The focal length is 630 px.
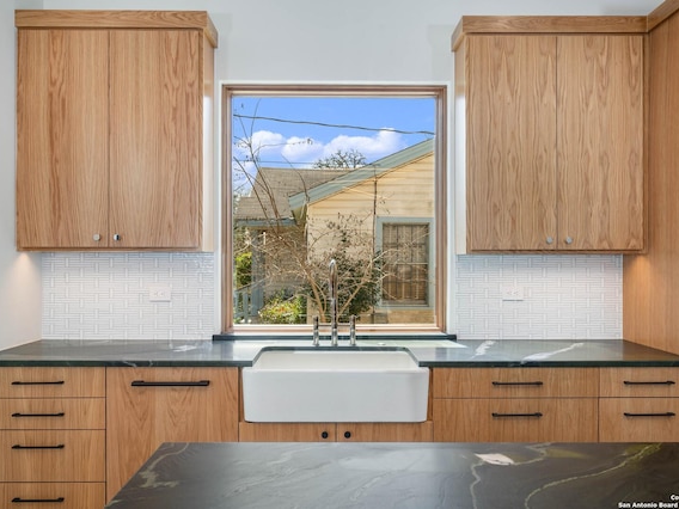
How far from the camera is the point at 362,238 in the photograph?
354cm

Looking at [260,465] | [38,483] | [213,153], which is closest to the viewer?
[260,465]

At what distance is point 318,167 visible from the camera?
355cm

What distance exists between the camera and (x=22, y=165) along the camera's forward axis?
302 centimetres

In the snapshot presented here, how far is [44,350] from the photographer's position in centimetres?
295

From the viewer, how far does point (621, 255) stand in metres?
3.39

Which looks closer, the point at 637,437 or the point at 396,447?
the point at 396,447

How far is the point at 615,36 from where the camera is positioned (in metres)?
3.09

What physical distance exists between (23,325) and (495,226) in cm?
241

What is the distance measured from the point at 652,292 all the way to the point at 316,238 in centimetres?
175

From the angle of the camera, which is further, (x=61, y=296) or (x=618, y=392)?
(x=61, y=296)

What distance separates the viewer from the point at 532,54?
3074 millimetres

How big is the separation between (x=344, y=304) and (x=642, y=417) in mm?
1575

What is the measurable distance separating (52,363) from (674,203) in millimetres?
2856

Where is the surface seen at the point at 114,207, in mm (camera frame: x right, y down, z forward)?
(-1086, -228, 3025)

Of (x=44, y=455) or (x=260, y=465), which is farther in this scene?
(x=44, y=455)

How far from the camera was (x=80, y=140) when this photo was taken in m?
3.02

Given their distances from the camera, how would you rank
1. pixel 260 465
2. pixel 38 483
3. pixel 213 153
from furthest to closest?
1. pixel 213 153
2. pixel 38 483
3. pixel 260 465

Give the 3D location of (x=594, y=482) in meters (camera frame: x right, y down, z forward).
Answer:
(0.48, 0.43, 1.19)

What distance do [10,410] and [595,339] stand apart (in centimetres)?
291

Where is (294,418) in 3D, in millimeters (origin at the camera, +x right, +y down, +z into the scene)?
(-194, 709, 2711)

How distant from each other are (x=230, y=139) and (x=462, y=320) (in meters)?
1.62

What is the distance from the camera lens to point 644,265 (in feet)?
10.4
